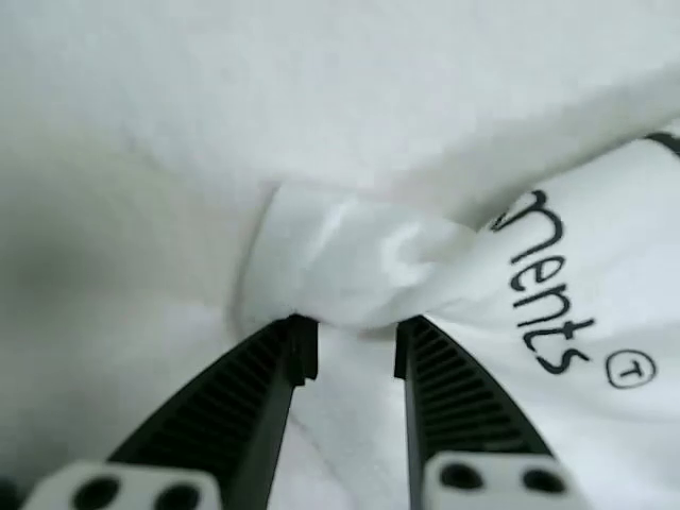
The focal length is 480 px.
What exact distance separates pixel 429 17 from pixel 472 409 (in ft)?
0.259

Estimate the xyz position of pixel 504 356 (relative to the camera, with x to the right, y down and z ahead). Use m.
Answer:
(0.047, 0.029, 0.136)

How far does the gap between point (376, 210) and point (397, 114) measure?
23 mm

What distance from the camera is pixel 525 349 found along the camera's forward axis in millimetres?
135

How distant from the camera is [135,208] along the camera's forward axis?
11.6 cm

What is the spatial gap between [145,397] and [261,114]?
9.2 centimetres

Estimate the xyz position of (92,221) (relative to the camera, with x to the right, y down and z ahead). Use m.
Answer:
(-0.060, -0.008, 0.117)

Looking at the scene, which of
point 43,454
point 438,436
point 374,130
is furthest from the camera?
point 43,454

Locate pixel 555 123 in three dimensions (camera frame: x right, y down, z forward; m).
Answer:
(0.049, -0.030, 0.110)

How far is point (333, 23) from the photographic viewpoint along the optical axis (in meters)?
0.099

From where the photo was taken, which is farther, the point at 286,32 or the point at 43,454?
the point at 43,454

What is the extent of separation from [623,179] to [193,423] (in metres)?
0.110

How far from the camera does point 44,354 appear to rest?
13.5 centimetres

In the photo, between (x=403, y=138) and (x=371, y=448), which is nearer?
(x=403, y=138)

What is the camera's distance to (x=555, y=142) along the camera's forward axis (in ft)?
0.369

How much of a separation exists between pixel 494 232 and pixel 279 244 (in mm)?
55

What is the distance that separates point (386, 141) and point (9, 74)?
8.2 centimetres

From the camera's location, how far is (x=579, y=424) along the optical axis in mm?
148

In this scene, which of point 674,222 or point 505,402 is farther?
point 674,222

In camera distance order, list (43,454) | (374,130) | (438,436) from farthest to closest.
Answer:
(43,454) → (374,130) → (438,436)

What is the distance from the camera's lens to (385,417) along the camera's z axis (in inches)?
5.93

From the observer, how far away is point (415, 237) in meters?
0.122

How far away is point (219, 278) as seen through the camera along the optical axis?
0.413 ft
